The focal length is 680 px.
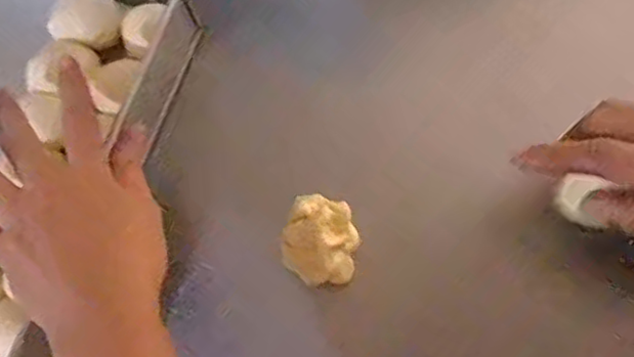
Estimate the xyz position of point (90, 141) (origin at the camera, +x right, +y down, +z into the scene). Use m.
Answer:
(-0.126, -0.021, 0.379)

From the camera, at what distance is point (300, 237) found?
16.04 inches

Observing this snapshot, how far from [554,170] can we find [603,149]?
0.086 feet

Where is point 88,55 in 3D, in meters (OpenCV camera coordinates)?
(-0.151, -0.081, 0.450)

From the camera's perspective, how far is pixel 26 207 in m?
0.360

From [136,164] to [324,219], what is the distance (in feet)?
0.370

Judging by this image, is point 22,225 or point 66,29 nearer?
point 22,225

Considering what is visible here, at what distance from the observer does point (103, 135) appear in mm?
384

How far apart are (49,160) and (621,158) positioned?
0.989 ft

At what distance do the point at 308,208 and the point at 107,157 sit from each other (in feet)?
0.391

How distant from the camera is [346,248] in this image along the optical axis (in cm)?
40.8

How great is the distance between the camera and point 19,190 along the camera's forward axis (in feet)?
1.195

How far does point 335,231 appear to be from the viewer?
0.406 metres

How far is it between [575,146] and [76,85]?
0.276m

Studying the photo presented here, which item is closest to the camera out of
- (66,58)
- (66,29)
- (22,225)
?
(22,225)

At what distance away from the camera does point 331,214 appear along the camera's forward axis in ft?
1.324

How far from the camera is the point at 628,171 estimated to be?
344 millimetres

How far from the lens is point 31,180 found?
367 mm

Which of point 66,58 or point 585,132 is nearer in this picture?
point 585,132

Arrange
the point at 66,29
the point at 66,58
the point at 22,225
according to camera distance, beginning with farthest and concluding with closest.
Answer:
1. the point at 66,29
2. the point at 66,58
3. the point at 22,225

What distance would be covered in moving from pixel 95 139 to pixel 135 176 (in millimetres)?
30

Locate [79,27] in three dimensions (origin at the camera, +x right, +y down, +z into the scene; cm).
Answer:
(-15.8, -10.1, 45.2)

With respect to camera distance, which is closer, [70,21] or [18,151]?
[18,151]
